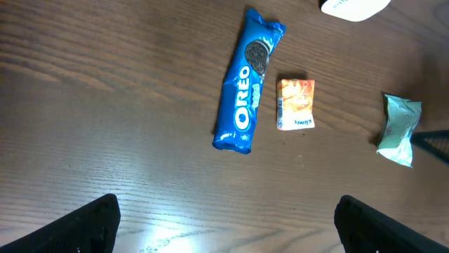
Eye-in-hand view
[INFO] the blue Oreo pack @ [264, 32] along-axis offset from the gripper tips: 26.6 cm
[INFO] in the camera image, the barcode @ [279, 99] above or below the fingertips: Above
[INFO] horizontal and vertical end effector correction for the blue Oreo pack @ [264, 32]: Right: 5.2 cm; up: 5.1 cm
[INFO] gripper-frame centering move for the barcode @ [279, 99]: Right: 7.9 cm; down: 4.0 cm
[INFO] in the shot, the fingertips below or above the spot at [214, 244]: Above
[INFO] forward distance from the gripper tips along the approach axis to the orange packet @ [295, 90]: 25.0 cm
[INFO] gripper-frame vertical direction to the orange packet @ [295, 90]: Down
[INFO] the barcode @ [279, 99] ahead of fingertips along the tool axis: 25.1 cm
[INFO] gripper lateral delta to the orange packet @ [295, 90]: Right: 10.1 cm
